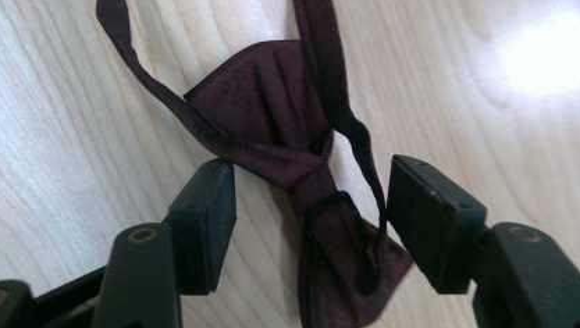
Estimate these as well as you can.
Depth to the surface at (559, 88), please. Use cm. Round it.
~15cm
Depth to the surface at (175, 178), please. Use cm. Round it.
~12cm
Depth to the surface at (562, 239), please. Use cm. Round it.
~16cm
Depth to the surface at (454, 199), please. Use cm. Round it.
~7cm
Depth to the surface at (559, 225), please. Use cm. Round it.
~16cm
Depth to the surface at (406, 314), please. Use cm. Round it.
~15cm
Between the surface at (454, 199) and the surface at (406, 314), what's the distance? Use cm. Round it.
~10cm
